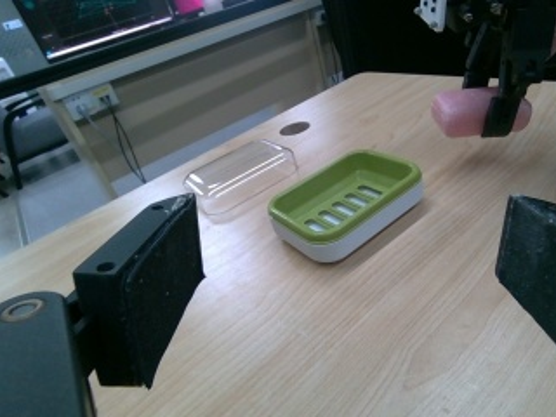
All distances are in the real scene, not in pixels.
- how far between the spot at (365, 158) and the spot at (416, 80)
Roughly is fine.
- 12 inches.
- what is distance of the soap near (478, 110) to the camera
Roughly is fine.
- 12 inches.
- Determine whether the spot at (416, 80) or the spot at (483, 204) is closer to the camera.
- The spot at (483, 204).
